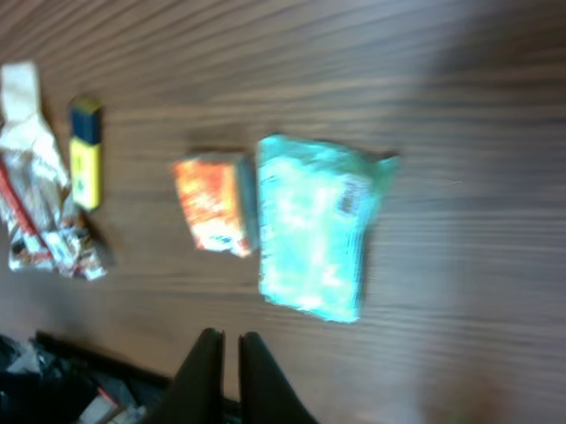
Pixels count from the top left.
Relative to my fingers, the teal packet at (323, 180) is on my right.
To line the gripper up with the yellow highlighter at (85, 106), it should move 12.0 centimetres left and 2.1 centimetres up.
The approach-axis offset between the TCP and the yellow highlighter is 23.5 centimetres.
